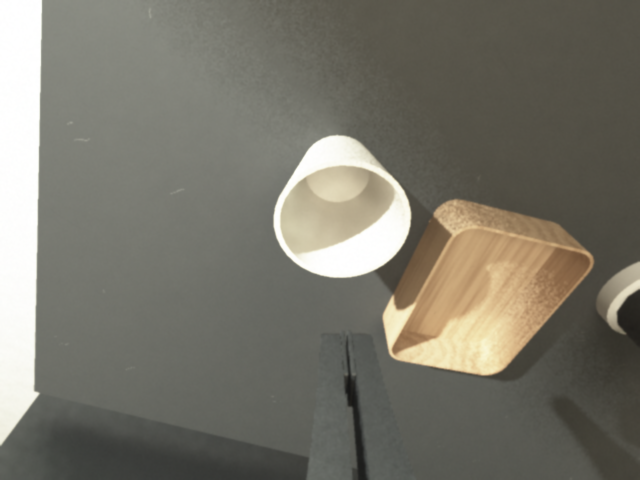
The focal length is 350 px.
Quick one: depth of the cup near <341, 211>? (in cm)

approx. 28 cm

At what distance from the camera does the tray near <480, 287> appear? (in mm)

approx. 345 mm

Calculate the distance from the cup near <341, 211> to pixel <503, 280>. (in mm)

approx. 183 mm

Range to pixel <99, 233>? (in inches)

approx. 13 in

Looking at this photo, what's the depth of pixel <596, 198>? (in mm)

approx. 293 mm

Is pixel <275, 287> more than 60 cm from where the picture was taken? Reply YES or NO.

NO

